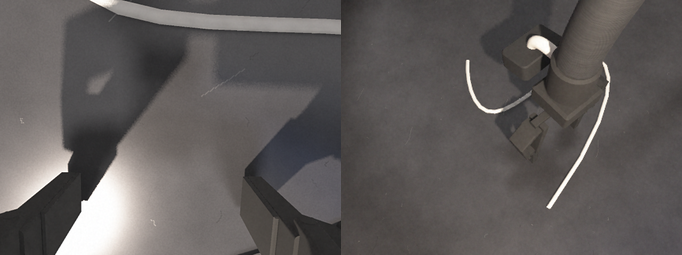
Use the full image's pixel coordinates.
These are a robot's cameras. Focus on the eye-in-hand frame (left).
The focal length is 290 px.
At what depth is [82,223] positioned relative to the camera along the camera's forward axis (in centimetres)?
14.6

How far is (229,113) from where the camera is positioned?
136mm

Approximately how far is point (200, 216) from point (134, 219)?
0.033 m

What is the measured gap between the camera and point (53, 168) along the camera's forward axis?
0.459ft

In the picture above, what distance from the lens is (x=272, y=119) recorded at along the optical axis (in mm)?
136

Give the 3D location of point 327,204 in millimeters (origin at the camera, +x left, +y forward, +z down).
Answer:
(-78, 145, 38)

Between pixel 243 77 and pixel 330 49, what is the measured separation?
0.040 meters

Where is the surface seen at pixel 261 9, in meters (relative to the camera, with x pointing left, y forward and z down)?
(-0.040, 0.127, -0.052)

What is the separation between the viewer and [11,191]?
0.142 m

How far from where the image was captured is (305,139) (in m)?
0.138

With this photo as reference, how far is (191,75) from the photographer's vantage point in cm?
13.2

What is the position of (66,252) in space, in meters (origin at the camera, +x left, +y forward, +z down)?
(0.053, 0.149, 0.064)

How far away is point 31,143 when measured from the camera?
137 millimetres

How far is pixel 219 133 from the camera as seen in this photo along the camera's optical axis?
0.137m
